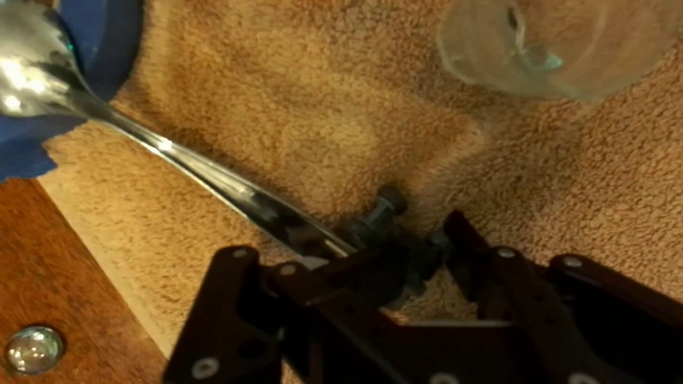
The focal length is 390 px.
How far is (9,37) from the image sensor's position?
0.12 meters

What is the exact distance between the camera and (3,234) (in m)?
0.15

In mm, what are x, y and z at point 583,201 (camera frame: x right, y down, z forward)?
(104, 4, 171)

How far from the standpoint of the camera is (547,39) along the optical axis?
0.16 metres

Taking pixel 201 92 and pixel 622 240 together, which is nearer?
pixel 201 92

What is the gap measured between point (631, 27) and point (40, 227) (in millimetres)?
210

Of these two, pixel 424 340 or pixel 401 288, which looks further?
pixel 401 288

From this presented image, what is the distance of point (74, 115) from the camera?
0.13 metres

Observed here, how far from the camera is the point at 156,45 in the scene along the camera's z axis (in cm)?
14.3

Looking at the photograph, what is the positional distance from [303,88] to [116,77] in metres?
0.07

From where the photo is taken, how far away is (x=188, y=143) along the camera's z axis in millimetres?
150

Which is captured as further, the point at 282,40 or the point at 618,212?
the point at 618,212

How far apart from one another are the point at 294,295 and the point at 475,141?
0.10 meters

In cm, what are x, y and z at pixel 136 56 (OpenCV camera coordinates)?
(-7.7, -5.1, 14.4)

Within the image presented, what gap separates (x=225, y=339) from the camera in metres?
0.09

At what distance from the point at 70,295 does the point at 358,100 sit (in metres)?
0.14

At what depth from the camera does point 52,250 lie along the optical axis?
6.19 inches

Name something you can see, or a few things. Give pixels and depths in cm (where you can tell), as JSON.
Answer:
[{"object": "blue tape roll", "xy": [114, 48], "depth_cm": 12.9}, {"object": "silver spoon", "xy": [213, 179], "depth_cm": 14.6}, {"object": "glass marble", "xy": [35, 350]}]
